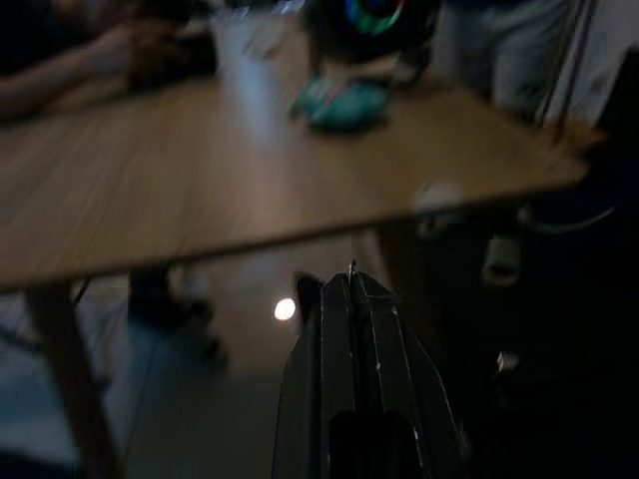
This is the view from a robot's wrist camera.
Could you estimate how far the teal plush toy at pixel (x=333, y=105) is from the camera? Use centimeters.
42.6

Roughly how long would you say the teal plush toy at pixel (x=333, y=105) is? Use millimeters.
105

